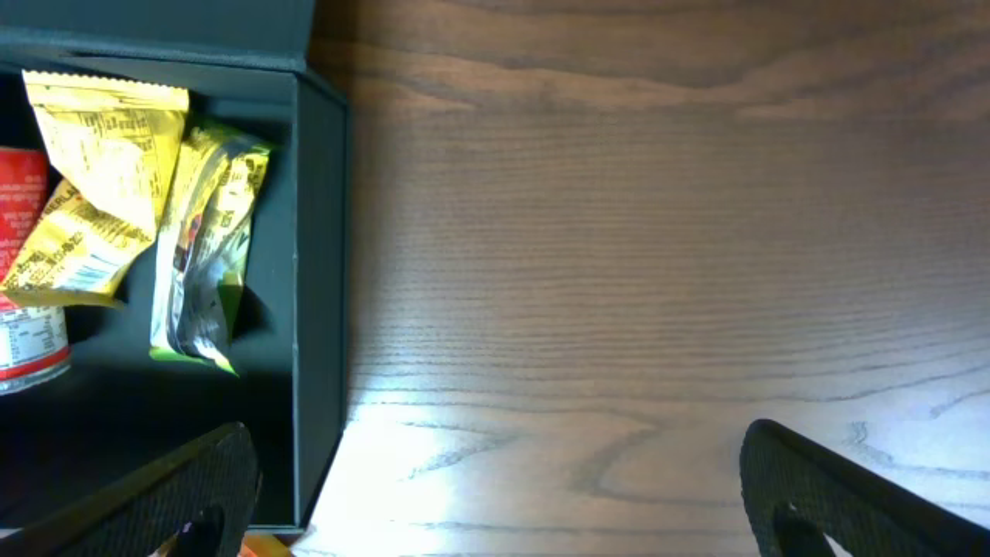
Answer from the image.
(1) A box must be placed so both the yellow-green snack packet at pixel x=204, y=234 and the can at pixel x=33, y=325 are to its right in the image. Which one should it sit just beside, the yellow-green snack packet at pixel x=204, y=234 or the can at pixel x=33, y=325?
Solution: the can
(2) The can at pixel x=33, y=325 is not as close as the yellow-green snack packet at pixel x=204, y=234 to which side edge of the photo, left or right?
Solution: right
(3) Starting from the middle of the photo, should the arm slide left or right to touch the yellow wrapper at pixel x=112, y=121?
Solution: left
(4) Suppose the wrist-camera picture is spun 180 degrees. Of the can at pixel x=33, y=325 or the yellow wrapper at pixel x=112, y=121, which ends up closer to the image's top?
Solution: the can
